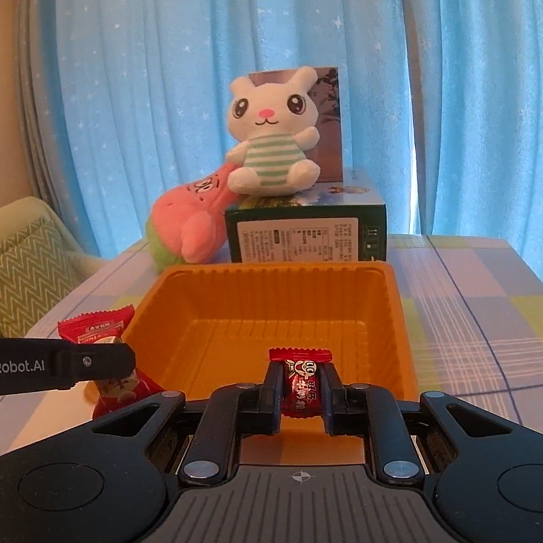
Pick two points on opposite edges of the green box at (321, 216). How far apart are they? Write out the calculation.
Physical size ≈ 19.9 cm
Endpoints: (225, 218), (386, 215)
Apparent size = √((386 - 225)² + (218 - 215)²) = 161 px
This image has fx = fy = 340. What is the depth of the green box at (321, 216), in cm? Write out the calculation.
Depth = focal length × physical size / apparent size = 340 × 19.9 / 161 = 42.0 cm
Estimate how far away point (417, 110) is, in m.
0.535
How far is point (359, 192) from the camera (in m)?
0.440
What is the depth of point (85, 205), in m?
1.125
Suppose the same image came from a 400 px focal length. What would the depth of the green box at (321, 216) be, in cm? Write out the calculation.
Depth = focal length × physical size / apparent size = 400 × 19.9 / 161 = 49.4 cm
